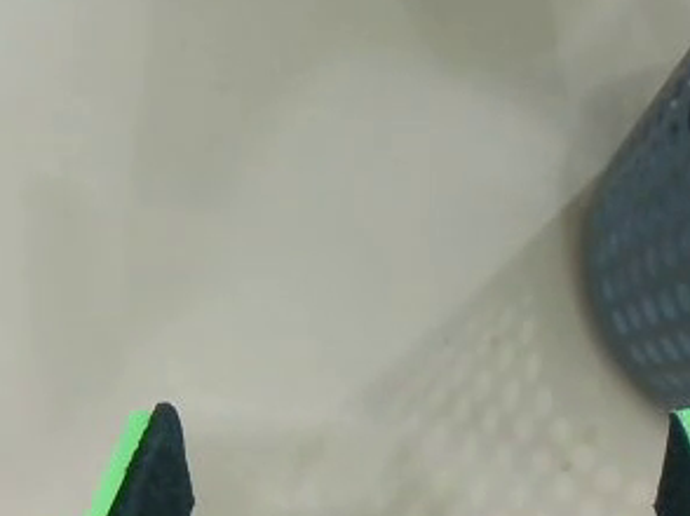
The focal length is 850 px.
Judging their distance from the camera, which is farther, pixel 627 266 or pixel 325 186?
pixel 325 186

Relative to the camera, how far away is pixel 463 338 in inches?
18.38

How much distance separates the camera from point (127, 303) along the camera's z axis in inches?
17.51

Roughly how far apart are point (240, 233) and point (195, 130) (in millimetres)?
65

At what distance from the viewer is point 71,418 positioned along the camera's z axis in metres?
0.427

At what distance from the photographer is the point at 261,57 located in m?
0.488

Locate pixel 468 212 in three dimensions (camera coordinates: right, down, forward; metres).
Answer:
(0.070, -0.026, 0.484)

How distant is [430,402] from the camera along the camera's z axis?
0.456 meters

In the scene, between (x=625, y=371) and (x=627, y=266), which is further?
(x=625, y=371)

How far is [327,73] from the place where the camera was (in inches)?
19.34

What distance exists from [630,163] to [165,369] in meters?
0.262

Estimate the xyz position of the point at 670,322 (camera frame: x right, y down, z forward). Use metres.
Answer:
(0.149, 0.031, 0.372)

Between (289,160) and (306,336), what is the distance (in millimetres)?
99

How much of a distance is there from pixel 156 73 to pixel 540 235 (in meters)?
0.243

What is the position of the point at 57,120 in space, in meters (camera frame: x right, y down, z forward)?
(-0.165, -0.075, 0.461)

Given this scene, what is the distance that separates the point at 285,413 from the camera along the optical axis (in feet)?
1.458

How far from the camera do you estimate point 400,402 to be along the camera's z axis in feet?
1.491

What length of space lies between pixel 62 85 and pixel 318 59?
0.151 m

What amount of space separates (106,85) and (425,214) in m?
0.198

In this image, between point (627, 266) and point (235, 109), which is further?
point (235, 109)

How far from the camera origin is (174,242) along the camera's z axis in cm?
45.6
